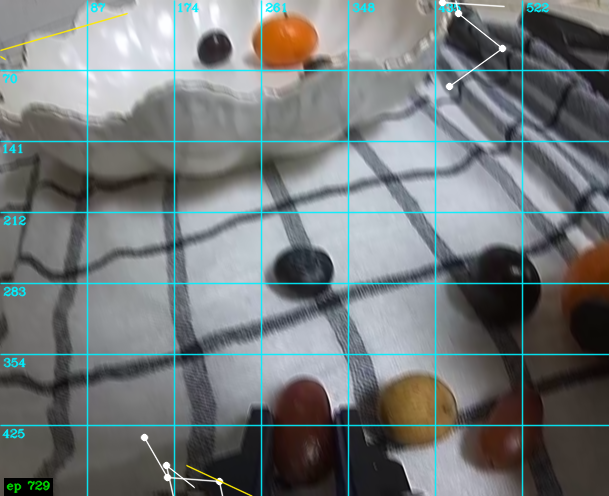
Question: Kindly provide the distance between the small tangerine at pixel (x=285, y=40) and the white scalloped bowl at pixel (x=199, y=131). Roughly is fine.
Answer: ~0.17 metres

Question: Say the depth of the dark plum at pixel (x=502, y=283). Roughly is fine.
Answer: ~0.14 metres

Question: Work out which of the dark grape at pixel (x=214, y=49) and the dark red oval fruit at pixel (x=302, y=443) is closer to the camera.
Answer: the dark red oval fruit

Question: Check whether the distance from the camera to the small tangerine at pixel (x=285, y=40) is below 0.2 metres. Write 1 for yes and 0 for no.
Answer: 0

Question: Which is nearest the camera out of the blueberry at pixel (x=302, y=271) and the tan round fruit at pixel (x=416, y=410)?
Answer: the tan round fruit

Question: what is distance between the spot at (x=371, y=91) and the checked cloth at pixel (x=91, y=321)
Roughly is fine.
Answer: ~0.15 metres

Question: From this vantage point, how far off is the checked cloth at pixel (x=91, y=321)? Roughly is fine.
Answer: ~0.16 metres

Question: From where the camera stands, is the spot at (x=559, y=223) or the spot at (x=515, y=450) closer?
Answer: the spot at (x=515, y=450)

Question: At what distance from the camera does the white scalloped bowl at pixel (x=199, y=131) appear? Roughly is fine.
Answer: ~0.16 metres

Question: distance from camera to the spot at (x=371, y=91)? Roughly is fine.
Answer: ~0.18 metres

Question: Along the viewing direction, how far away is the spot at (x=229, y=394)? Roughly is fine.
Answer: ~0.14 metres

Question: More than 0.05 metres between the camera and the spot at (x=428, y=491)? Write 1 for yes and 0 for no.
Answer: 1

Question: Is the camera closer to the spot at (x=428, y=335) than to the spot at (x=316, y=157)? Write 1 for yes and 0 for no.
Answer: 1

